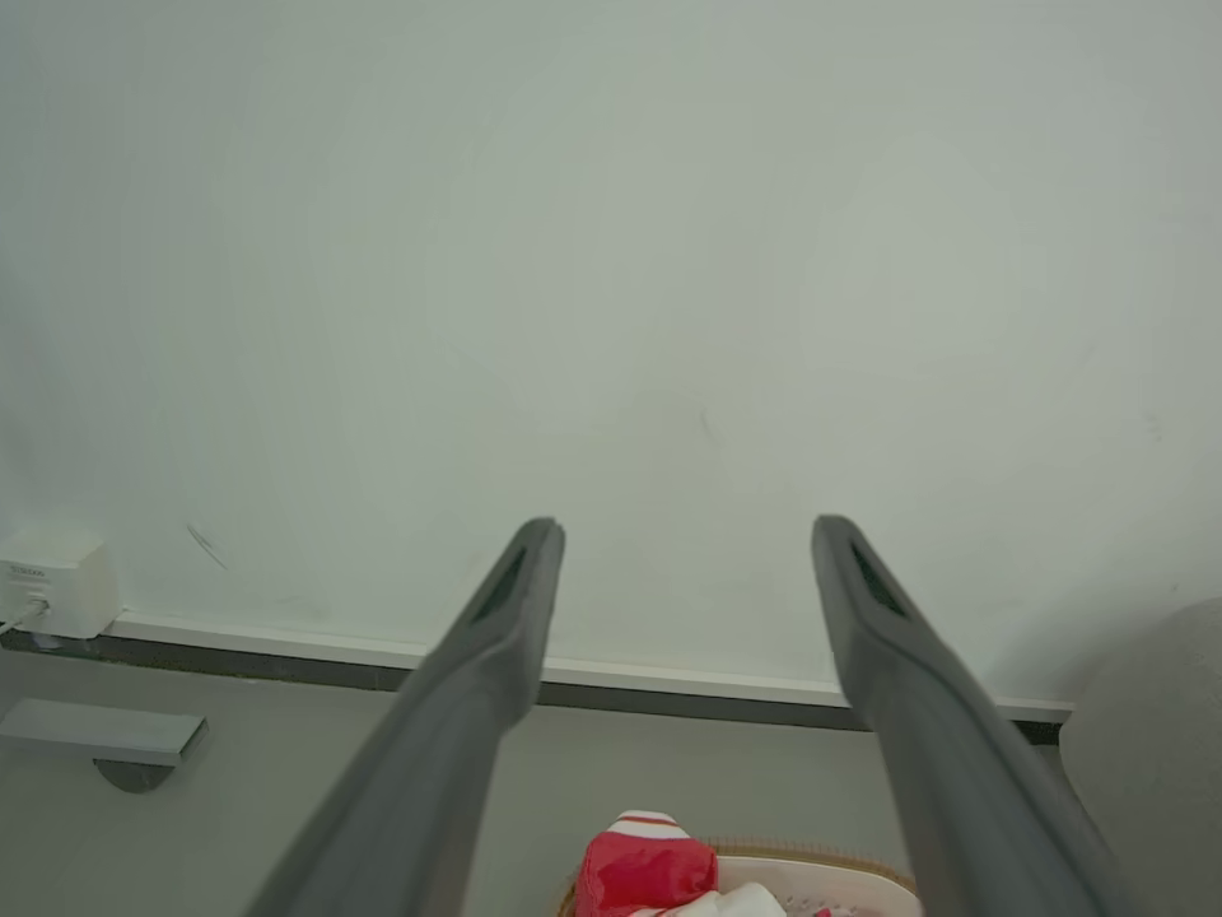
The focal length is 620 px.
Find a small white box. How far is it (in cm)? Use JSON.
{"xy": [47, 580], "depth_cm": 56.5}
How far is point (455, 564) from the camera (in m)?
0.626
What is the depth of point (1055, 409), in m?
0.568
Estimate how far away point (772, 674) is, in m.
0.717
